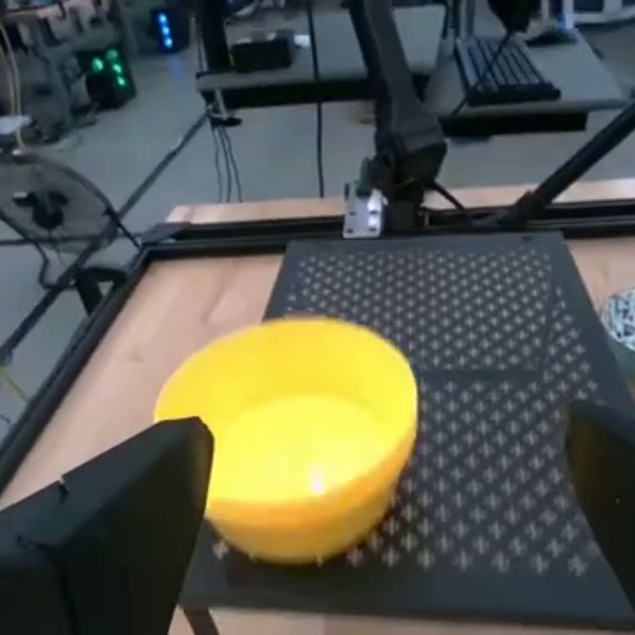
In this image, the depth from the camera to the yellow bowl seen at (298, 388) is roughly 31.6cm.
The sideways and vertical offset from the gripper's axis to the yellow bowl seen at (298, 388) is 2.7cm left and 8.7cm down.
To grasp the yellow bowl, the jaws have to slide left.
